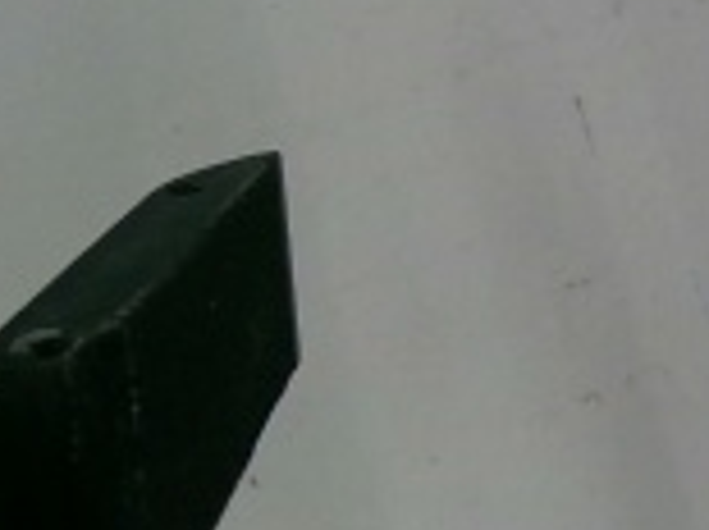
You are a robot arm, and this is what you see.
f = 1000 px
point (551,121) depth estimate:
24 centimeters
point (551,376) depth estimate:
24 centimeters
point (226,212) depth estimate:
9 centimeters
